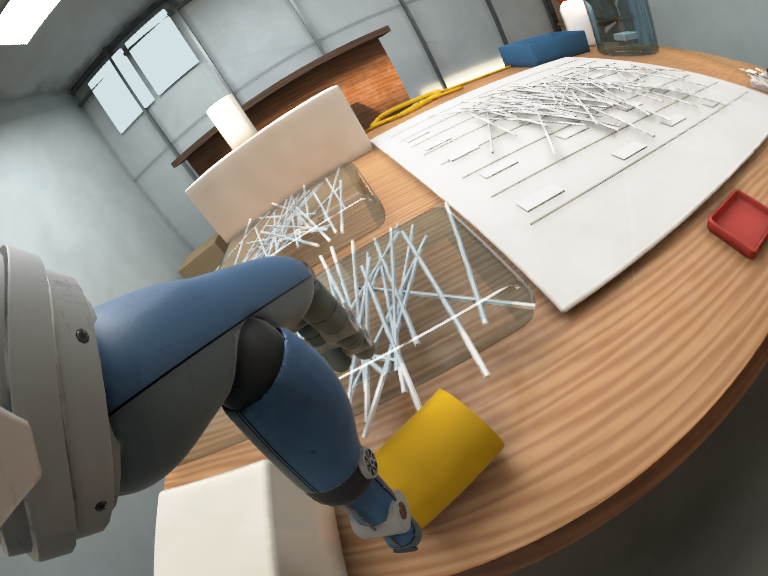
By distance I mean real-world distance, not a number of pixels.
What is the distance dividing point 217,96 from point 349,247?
233.9 cm

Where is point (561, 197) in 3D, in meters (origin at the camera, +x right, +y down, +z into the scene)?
(0.312, -0.159, 0.481)

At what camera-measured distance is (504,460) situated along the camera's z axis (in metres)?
0.278

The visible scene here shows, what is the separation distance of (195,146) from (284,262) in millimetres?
1920

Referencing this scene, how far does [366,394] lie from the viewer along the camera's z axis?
1.134ft

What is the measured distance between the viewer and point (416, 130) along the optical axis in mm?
1120

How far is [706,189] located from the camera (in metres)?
0.317

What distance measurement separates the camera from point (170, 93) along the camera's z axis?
1.860 meters

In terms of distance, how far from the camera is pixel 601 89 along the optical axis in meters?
0.736

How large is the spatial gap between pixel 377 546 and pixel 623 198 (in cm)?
60.7

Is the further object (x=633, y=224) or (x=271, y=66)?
(x=271, y=66)

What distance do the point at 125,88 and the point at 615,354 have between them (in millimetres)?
3303

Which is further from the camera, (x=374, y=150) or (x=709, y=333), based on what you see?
(x=374, y=150)

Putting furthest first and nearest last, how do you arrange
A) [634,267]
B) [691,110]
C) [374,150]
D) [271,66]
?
[271,66] > [374,150] > [691,110] > [634,267]

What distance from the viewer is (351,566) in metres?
0.253

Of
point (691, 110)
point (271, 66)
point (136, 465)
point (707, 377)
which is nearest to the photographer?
point (136, 465)

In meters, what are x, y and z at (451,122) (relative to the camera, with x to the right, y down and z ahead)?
(0.244, -0.597, 1.019)

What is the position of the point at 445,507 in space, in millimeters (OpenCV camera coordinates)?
(58, 206, 243)

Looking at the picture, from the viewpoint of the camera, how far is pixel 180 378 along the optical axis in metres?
0.071

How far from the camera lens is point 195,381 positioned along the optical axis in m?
0.076

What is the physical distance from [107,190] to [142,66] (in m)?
1.080

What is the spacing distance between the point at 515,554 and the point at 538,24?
12.268ft

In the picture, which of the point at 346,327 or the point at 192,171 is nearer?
the point at 346,327
